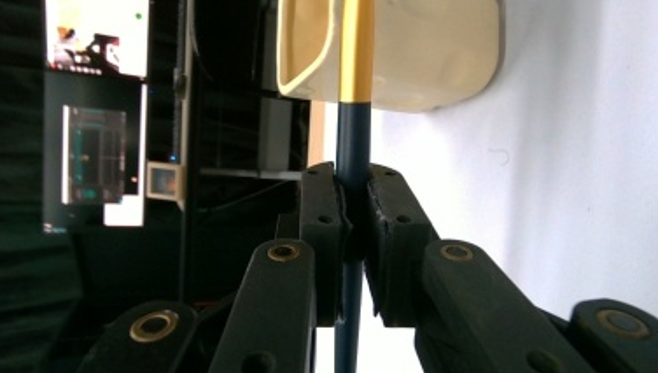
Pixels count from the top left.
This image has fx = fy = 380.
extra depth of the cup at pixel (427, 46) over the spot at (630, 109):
0.03 m
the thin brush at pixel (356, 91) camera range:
0.08 m
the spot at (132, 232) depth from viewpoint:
1.45 m
